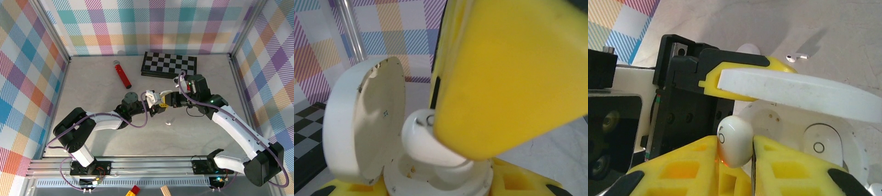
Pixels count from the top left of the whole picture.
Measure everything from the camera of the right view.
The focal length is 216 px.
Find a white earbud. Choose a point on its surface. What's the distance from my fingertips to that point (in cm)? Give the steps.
Where the fingertips would meet: at (735, 147), depth ≈ 9.3 cm
White earbud: at (733, 142), depth ≈ 8.3 cm
Forward = object depth − fingertip depth = 8.3 − 9.3 = -1.0 cm
Right of the fingertips ≈ -0.1 cm
Down from the fingertips ≈ -0.6 cm
Distance = √(forward² + right² + down²) = √((-1.0)² + (-0.1)² + (-0.6)²) = 1.2 cm
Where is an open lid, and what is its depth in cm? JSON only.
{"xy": [800, 94], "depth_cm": 6.3}
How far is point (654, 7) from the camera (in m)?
0.732
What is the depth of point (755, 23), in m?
0.405
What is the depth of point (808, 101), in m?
0.062
